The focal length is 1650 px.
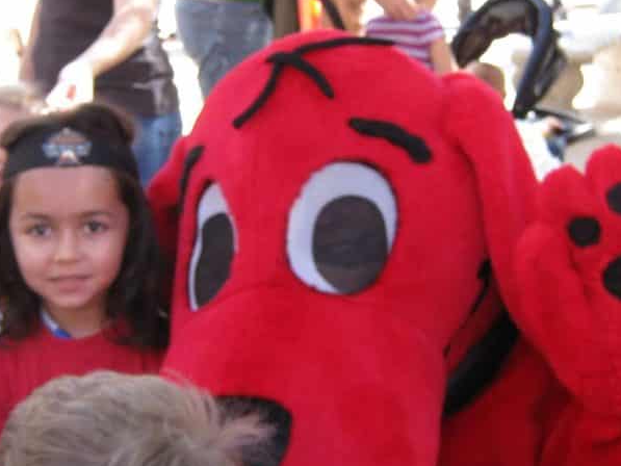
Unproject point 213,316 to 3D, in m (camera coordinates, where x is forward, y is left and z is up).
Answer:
(2.19, 0.13, -0.11)

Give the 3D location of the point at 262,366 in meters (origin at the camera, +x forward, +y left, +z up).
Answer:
(2.04, 0.06, -0.17)

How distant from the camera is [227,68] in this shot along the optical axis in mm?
4739

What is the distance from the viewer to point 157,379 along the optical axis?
5.45 ft

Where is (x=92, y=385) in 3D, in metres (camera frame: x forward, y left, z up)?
(1.59, 0.21, -0.15)

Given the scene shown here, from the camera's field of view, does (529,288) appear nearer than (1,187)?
Yes

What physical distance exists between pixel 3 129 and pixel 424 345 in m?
1.03

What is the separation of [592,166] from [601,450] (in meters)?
0.37

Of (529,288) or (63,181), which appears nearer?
(529,288)

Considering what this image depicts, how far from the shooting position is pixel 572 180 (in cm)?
204

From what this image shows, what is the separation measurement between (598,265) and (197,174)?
682mm

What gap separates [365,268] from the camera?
86.5 inches

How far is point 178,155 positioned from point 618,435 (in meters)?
0.87

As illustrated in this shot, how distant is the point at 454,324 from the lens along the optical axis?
7.33 ft

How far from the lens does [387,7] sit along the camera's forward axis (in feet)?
12.2

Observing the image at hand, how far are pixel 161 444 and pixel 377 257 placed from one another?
0.74 meters

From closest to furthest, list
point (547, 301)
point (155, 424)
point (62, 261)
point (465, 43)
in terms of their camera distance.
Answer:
point (155, 424)
point (547, 301)
point (62, 261)
point (465, 43)

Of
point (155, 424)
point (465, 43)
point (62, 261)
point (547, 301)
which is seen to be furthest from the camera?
point (465, 43)

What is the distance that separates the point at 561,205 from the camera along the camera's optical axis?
203 centimetres

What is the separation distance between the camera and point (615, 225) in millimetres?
1982

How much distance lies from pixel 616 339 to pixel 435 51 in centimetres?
179

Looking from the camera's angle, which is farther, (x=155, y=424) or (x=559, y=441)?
(x=559, y=441)

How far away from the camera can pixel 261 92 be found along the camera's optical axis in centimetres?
236
